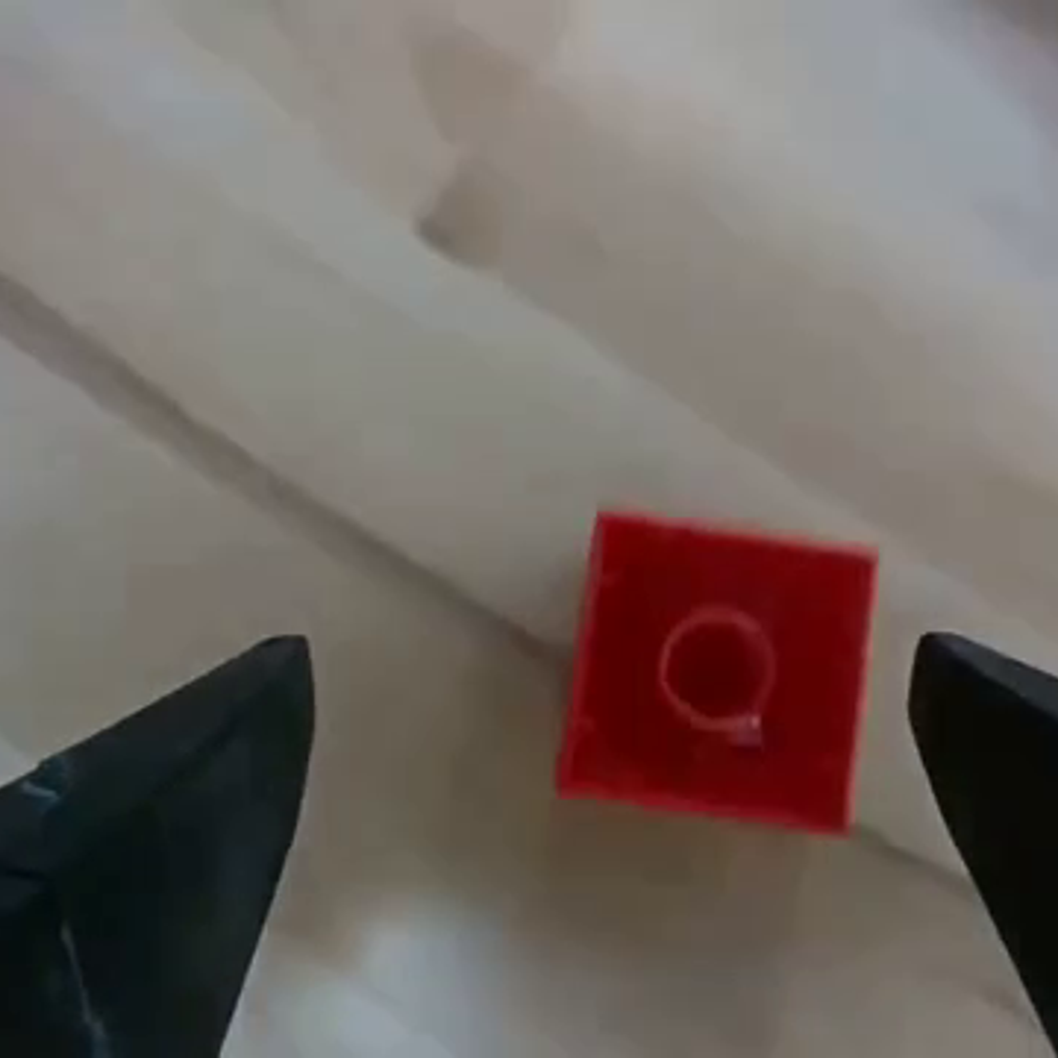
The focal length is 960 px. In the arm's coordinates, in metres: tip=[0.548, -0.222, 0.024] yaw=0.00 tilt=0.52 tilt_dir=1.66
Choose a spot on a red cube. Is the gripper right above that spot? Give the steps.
Red cube: pixel (721, 648)
Spot straight below the gripper: (634, 684)
Gap right in the picture ≈ 0.010 m
Gap up in the picture ≈ 0.004 m
Picture right, in the arm's axes = (cos(yaw), sin(yaw)) = (cos(0.00), sin(0.00)) = (1.000, 0.000)
Picture up, in the arm's axes = (-sin(yaw), cos(yaw)) = (0.000, 1.000)
Move = gap right × picture right + gap up × picture up = 0.010 × (1.000, 0.000) + 0.004 × (0.000, 1.000) = (0.010, 0.004) m
New position = tip + move = (0.548, -0.222) + (0.010, 0.004) = (0.558, -0.218) m
Length of the move = √(0.010² + 0.004²) = 0.011 m
Lined up (within 0.02 m)? 0.011 < 0.02, so yes
